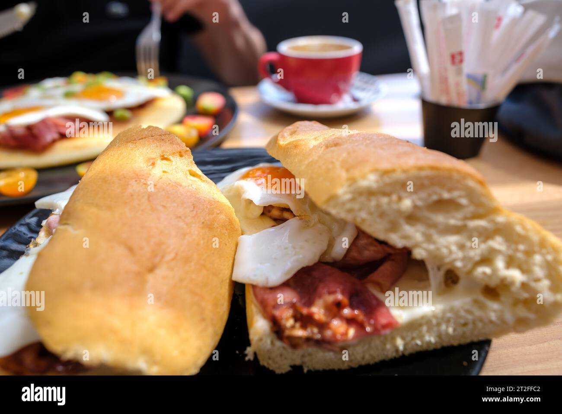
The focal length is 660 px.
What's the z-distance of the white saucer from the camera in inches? 25.7 inches
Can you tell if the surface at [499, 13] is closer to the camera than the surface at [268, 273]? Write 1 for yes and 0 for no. 0
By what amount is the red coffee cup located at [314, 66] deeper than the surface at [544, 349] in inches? 10.0 inches
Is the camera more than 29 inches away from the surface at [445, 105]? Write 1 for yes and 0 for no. 0
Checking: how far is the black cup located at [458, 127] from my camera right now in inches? 22.7 inches
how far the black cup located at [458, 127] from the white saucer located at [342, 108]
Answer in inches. 4.9 inches
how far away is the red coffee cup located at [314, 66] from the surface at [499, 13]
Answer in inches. 7.4 inches
